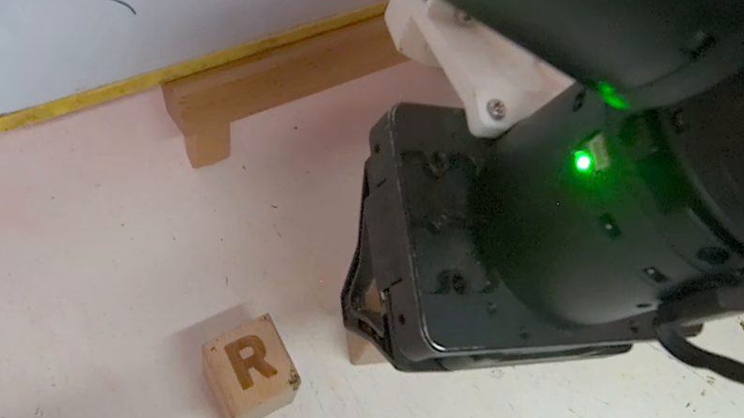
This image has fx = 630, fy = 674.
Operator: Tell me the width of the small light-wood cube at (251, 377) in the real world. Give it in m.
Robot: Around 0.031 m across.
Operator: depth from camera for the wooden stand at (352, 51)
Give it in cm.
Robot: 28.1 cm.
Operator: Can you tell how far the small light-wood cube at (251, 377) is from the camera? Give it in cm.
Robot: Around 24.0 cm.
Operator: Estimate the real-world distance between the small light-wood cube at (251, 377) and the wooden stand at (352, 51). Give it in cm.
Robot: Somewhere around 14.1 cm.
